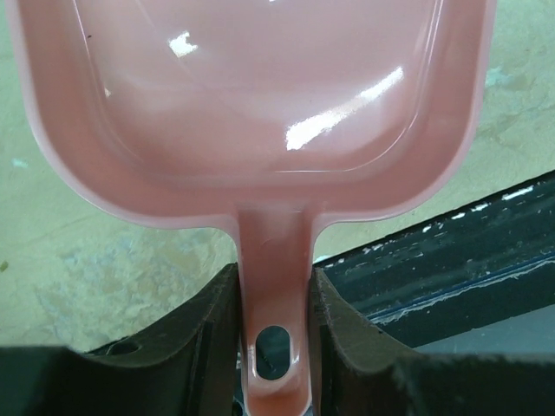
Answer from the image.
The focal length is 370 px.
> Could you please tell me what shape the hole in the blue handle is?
The handle is actually pink rather than blue, and its hole is a rounded oblong.
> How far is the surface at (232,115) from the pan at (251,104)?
About 9 mm.
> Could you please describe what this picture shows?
A dark gripper holds the handle of a shiny pink, shallow dish-like object above a worn, pale greenish surface with a dark strip along its edge.
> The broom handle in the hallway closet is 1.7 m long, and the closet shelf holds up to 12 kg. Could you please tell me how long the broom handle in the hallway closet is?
The broom handle in the hallway closet is 1.7 m long.
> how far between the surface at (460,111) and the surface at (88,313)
About 274 mm.
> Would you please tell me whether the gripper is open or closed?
The gripper is closed around the pink handle.
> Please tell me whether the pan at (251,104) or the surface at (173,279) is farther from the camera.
The surface at (173,279).
